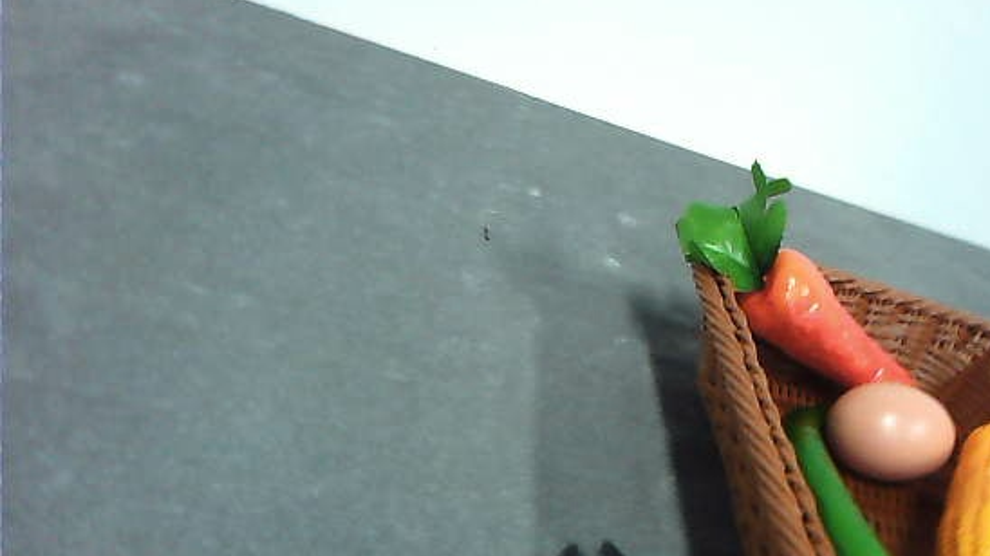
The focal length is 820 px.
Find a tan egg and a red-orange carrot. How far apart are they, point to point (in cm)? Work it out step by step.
Tan egg: pixel (889, 430), depth ≈ 35.8 cm
Red-orange carrot: pixel (797, 313), depth ≈ 37.9 cm
Gap in the image plane ≈ 6.3 cm
Depth gap = 37.9 − 35.8 = 2.1 cm
Straight-line distance = √(gap in the image plane² + depth gap²) = √(6.3² + 2.1²) = 6.6 cm
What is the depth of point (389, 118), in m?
0.56
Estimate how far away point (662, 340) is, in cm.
44.4
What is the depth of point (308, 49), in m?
0.61
